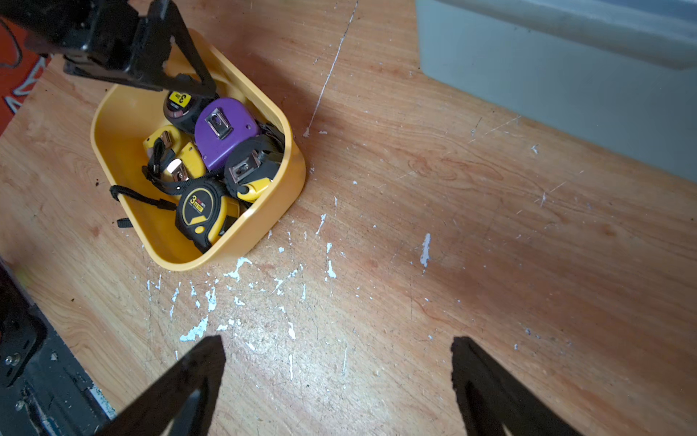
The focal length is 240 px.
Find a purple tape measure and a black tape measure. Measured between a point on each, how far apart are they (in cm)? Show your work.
Purple tape measure: pixel (226, 124), depth ~ 25.4 cm
Black tape measure: pixel (207, 209), depth ~ 23.6 cm
Offset in the image plane ~ 8.3 cm
Depth offset = 25.4 - 23.6 = 1.8 cm
Distance = sqrt(offset in the image plane**2 + depth offset**2) = sqrt(8.3**2 + 1.8**2) = 8.5 cm
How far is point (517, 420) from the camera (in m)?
0.066
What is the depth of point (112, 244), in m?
0.313
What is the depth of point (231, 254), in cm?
22.9
